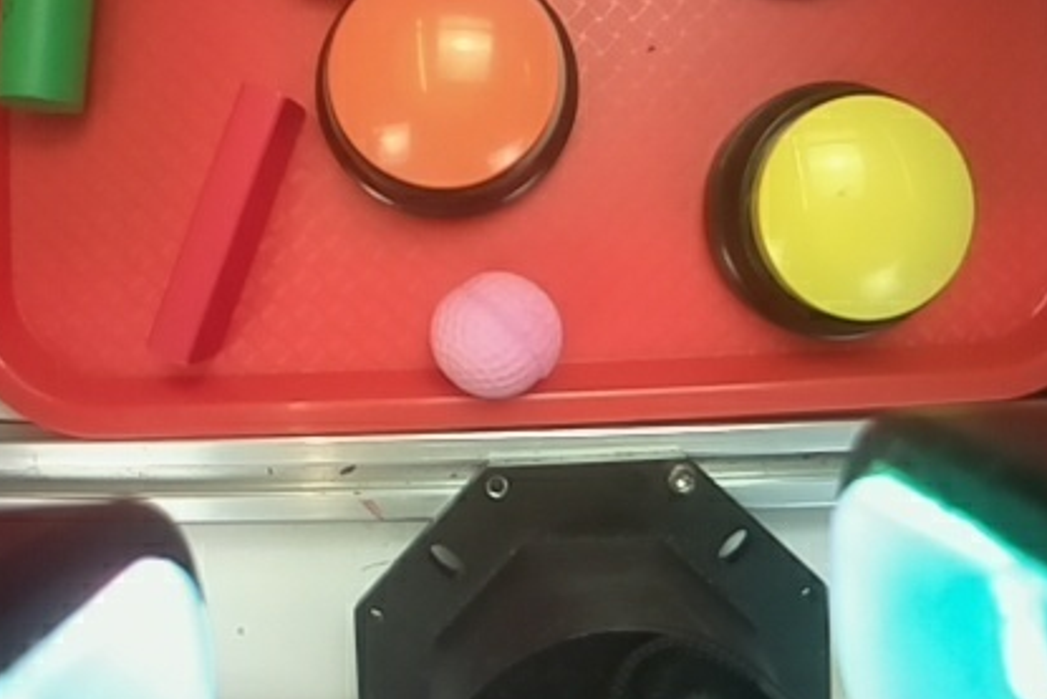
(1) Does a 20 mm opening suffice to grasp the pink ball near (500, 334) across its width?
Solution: No.
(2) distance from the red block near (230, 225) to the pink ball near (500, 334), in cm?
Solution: Roughly 9.3 cm.
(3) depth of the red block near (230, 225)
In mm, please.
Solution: Roughly 266 mm.
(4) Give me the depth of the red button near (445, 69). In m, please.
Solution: Roughly 0.255 m.
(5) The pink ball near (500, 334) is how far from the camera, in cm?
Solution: Roughly 26.2 cm.
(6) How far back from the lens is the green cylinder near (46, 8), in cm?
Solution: Roughly 26.9 cm.
